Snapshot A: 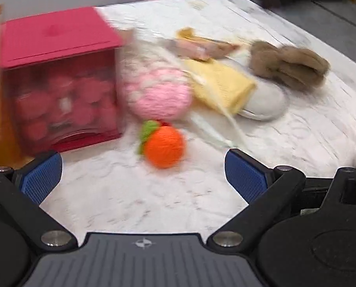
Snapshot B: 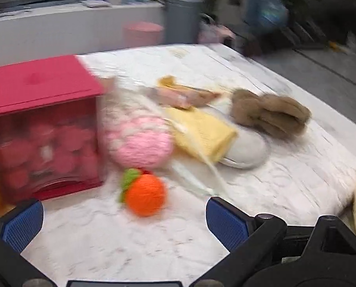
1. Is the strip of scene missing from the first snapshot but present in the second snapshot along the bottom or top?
Top.
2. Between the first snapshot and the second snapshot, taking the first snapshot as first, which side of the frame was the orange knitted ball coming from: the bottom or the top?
The top.
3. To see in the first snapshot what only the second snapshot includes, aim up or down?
Up.
